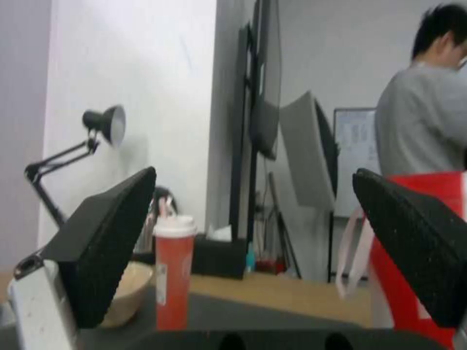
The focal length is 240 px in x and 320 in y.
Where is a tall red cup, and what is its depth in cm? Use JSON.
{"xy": [173, 272], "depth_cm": 45.8}
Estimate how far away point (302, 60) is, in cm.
295.2
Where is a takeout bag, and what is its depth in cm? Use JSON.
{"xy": [395, 286], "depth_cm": 36.4}
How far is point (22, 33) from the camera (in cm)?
104.1
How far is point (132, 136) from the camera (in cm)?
105.0
